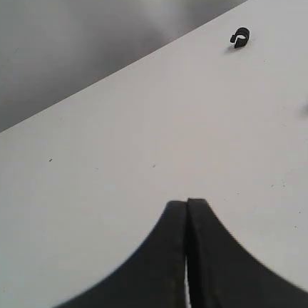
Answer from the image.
Relative to where the gripper currently aims, the black clip located at [240, 38] lies 8.4 cm right and 3.8 cm up.
Projected onto the approach axis, the distance from the fingertips to the black clip located at [240, 38] comes to 44.0 cm.
